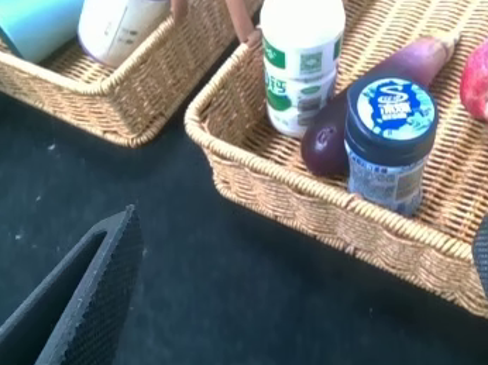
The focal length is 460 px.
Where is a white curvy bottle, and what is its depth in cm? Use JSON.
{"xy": [302, 14], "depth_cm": 25.6}
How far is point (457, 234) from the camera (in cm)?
29.8
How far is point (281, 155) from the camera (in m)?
0.355
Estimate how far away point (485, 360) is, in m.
0.261
